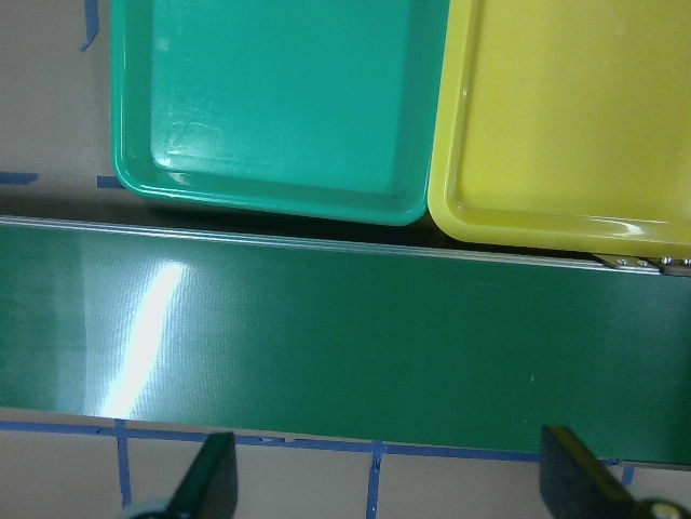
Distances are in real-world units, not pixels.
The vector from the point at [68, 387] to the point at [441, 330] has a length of 28.8 centimeters.
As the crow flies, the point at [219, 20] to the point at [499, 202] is 26.0 centimeters.
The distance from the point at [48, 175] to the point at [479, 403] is 39.5 centimeters.
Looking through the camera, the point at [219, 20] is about 38.2 centimeters away.
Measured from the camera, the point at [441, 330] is 36.4 centimeters away.
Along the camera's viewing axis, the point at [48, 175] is 41.9 centimeters out.
